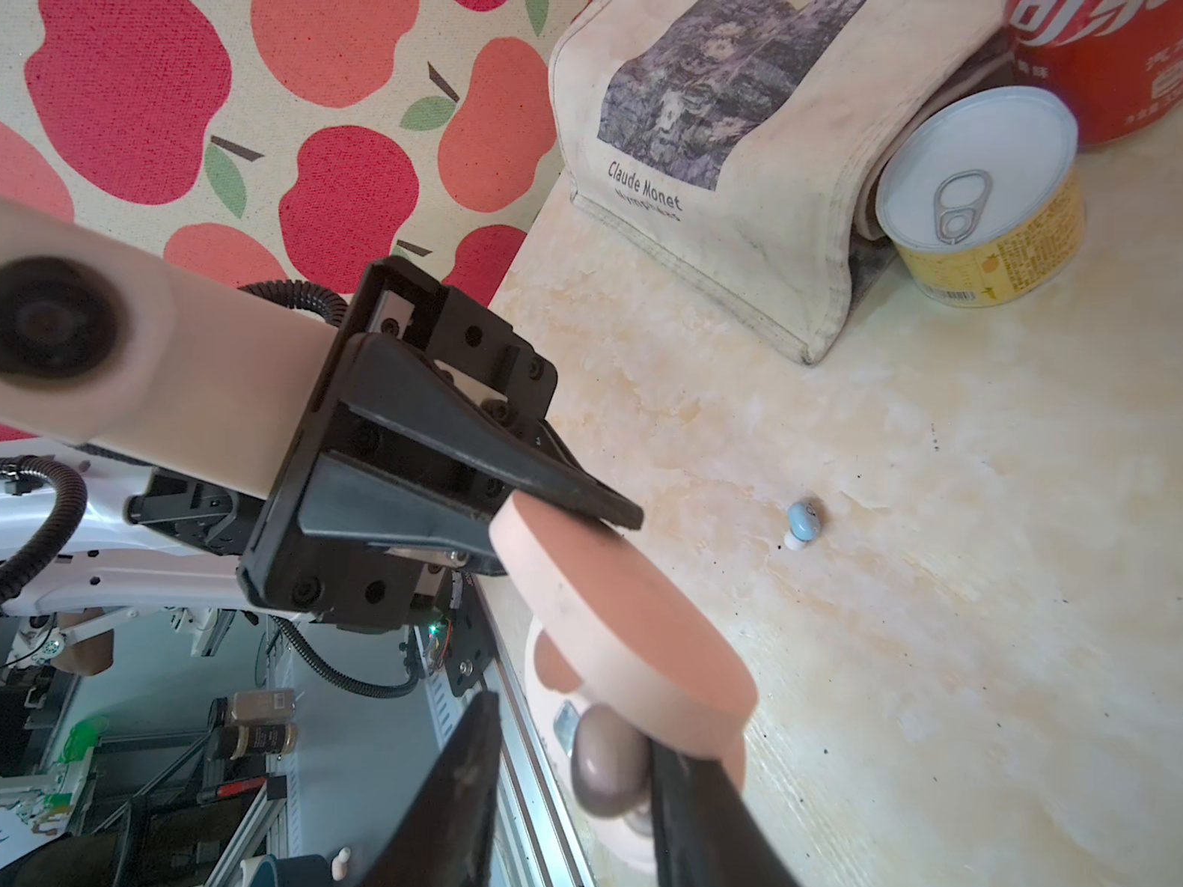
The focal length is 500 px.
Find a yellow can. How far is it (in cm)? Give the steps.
Pixel: (981, 200)
Edges: (940, 111), (1044, 281)
Apparent size = √((1044 − 940)² + (281 − 111)²) = 199 px
Actual size ≈ 9.3 cm
Distance from the camera = focal length × actual size ÷ apparent size = 500 × 9.3 ÷ 199 = 23.4 cm
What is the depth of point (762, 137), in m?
0.304
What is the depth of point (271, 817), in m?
0.760
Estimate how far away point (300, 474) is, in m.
0.129
